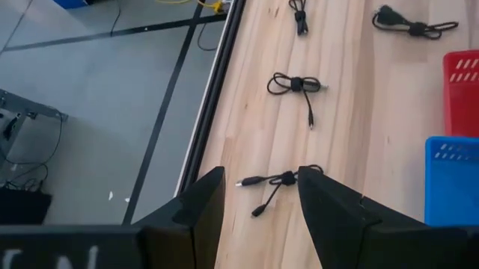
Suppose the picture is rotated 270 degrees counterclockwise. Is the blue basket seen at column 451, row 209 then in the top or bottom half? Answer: bottom
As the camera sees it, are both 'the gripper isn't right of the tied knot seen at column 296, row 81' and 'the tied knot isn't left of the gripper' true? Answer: yes
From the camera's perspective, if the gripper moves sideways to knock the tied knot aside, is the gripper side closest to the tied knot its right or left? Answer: right
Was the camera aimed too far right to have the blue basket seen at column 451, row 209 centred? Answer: no
